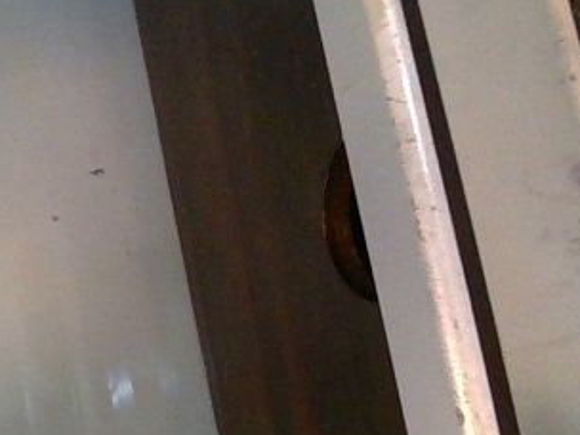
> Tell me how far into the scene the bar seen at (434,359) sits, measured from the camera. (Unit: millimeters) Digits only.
111
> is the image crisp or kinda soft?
It's a bit soft and grainy, with no really fine detail.
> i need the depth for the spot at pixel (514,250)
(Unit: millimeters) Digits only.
133
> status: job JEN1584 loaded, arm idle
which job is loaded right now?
Job JEN1584 is loaded.
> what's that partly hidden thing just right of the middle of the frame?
It looks like a round hole or recess, partly covered by the strip next to it.
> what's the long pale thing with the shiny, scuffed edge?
a light grey strip or bar
